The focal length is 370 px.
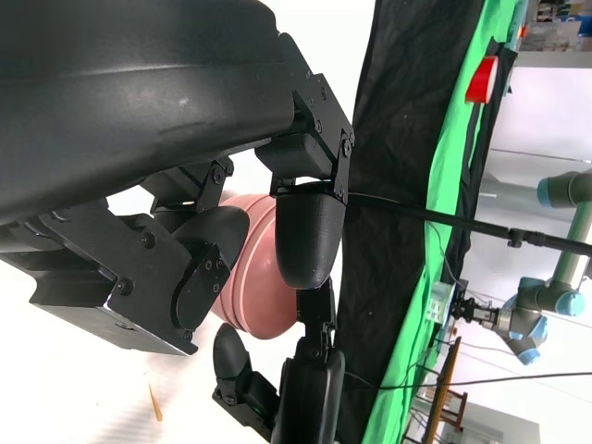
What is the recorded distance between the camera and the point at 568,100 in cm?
206.2

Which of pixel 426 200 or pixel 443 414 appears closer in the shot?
pixel 426 200

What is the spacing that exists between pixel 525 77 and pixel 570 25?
2.027m

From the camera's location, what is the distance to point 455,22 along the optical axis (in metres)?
0.737

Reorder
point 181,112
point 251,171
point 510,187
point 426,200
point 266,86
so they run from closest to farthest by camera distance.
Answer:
point 181,112, point 266,86, point 251,171, point 426,200, point 510,187

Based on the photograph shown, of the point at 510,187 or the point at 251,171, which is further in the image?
the point at 510,187

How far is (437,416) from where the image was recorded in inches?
46.75

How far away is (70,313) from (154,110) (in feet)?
0.176

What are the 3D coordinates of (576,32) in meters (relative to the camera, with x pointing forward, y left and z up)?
(3.485, -2.646, 1.817)

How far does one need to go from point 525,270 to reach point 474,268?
0.805 feet

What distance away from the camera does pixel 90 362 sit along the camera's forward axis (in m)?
0.252

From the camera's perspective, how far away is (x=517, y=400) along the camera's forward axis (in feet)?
6.616

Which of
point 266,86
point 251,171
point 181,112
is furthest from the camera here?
point 251,171

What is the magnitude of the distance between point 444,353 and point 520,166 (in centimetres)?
123.6

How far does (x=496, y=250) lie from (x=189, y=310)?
83.44 inches

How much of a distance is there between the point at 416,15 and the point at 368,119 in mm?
238

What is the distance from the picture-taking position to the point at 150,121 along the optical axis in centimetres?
6.5

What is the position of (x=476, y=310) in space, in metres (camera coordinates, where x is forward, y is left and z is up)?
(1.355, -0.654, -0.329)

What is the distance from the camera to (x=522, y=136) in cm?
211.1

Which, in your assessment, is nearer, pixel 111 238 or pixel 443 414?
pixel 111 238

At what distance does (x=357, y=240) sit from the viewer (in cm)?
94.2

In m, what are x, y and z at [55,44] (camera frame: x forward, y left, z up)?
(0.055, 0.037, 0.027)

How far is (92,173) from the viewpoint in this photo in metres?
0.061
